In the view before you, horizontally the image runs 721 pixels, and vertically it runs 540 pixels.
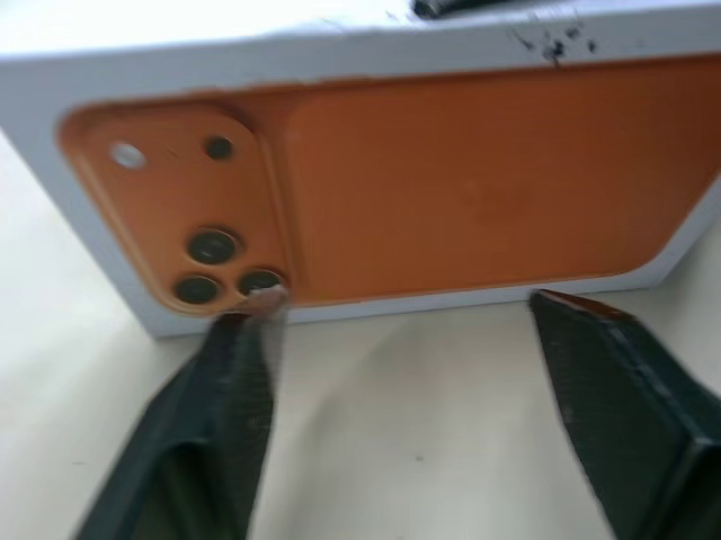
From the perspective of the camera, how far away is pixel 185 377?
0.07 m

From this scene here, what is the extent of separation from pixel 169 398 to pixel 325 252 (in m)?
0.06

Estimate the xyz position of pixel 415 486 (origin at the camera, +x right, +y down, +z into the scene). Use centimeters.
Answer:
(1.4, 5.7, 11.7)

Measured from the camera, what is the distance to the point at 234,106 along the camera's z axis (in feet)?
0.28

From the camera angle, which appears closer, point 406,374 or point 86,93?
point 86,93

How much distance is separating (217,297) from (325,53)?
0.254 feet

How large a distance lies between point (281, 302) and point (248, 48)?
48mm

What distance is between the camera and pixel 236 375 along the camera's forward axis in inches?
2.59

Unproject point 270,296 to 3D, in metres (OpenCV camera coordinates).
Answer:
(-0.018, 0.005, 0.091)

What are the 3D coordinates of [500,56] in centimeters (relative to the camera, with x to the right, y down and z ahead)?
(2.6, -4.0, 8.1)

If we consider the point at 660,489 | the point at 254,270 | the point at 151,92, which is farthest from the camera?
the point at 254,270

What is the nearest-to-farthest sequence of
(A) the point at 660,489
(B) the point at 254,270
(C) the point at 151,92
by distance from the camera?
1. (A) the point at 660,489
2. (C) the point at 151,92
3. (B) the point at 254,270

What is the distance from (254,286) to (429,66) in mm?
76

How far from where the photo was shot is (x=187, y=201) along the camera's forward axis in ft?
0.34

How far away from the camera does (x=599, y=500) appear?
0.07 m

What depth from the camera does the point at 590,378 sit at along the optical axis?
0.07m

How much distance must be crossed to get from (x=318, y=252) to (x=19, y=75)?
71 mm

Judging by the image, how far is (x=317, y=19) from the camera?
78 millimetres

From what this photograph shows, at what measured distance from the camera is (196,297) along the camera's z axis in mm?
129

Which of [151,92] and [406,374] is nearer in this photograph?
[151,92]

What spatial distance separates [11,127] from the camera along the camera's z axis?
0.282 feet

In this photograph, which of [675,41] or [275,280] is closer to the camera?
[675,41]
